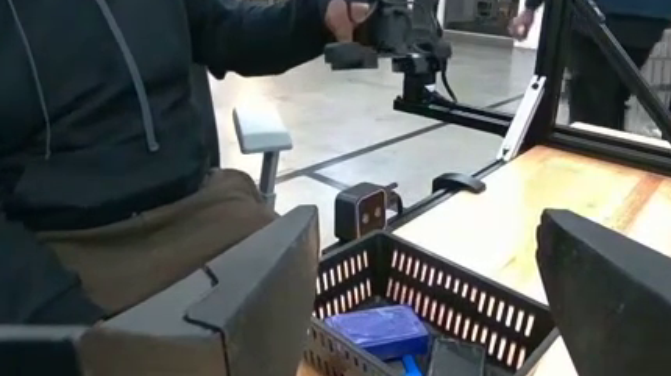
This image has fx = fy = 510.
Robot self-check: advance 4 inches in gripper direction; still short of the tray at [376, 273]?
[a] No
[b] Yes
b
so is the dark hoodie at [50, 21] left of the tool tip or what
[a] No
[b] Yes
b
Gripper needs to go left or right to reach the tray at [376, 273]?
[a] left
[b] right
a
fingertips to the dark hoodie at [50, 21], forward component along the gripper's pointing direction only?
[a] 13.4 inches
[b] 9.3 inches
a
Which way, up or down in the wrist camera picture, should the jaws move so they point straight at the tray at [376, 273]?
[a] up
[b] down
b
